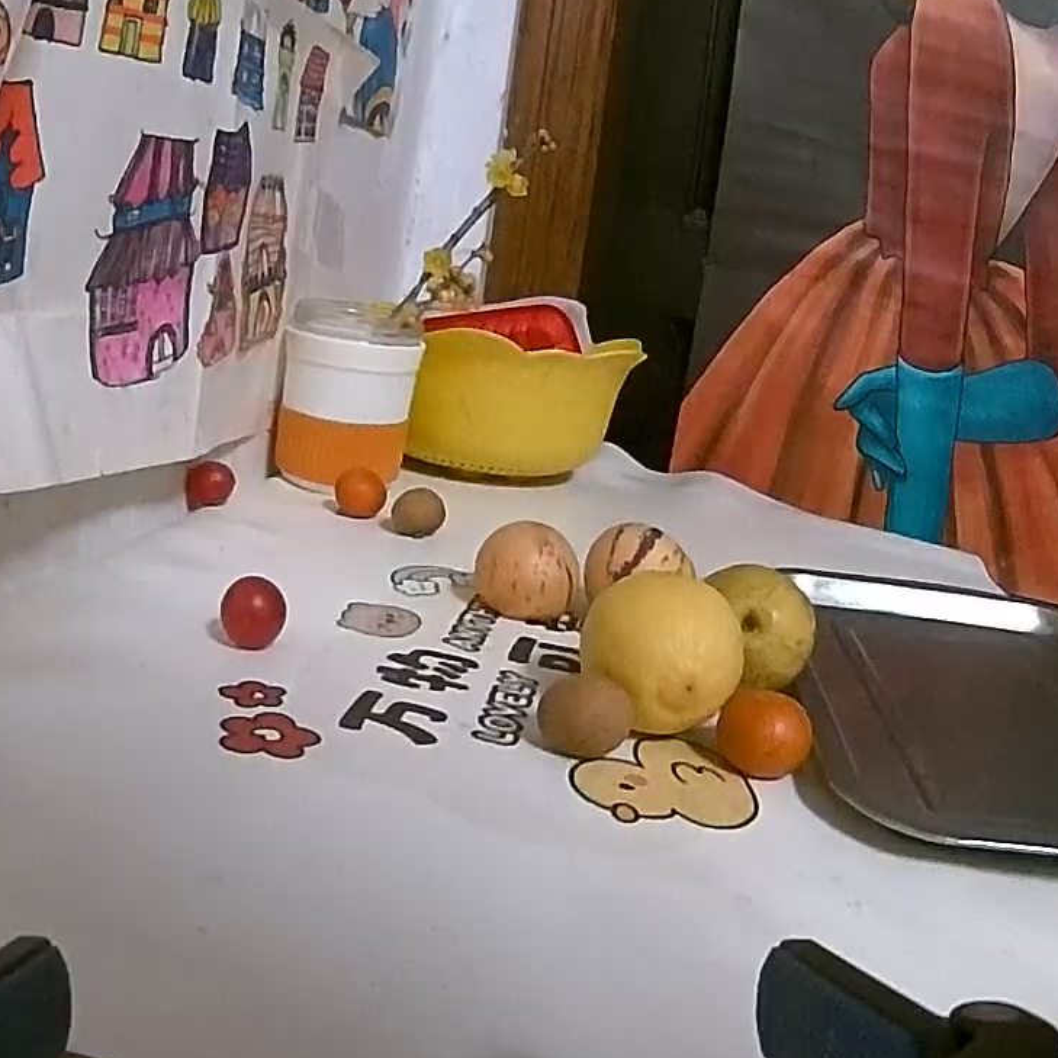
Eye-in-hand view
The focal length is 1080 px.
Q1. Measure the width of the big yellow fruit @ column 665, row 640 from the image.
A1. approximately 0.055 metres

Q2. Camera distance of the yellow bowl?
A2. approximately 0.677 metres

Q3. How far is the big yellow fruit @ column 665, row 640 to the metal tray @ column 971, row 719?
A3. approximately 0.179 metres

